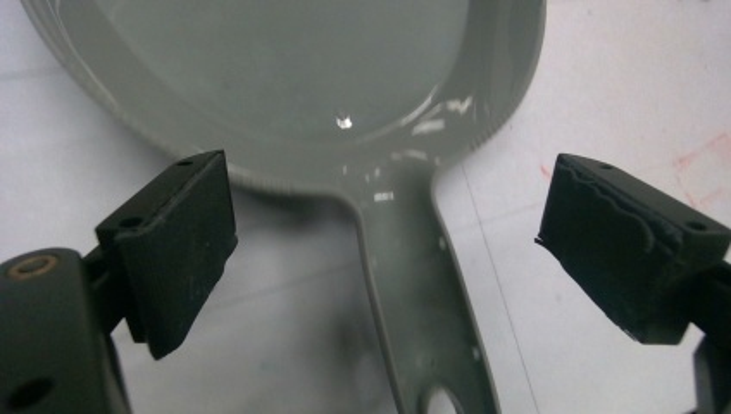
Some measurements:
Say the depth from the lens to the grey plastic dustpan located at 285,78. ~14.5 cm
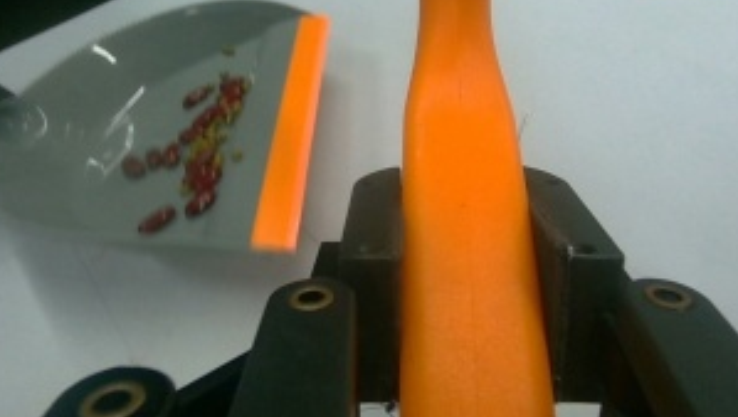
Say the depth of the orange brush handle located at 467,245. ~8.5 cm
